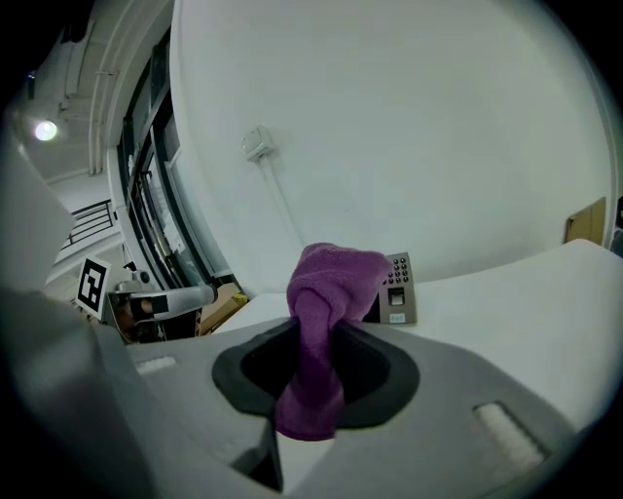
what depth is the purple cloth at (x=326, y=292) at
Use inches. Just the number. 3.8
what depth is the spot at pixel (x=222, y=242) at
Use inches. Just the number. 21.9
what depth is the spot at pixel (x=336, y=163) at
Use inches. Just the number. 13.7
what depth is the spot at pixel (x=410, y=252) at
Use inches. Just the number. 14.3
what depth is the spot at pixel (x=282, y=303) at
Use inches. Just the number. 18.5
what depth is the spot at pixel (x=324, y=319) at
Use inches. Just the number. 3.7
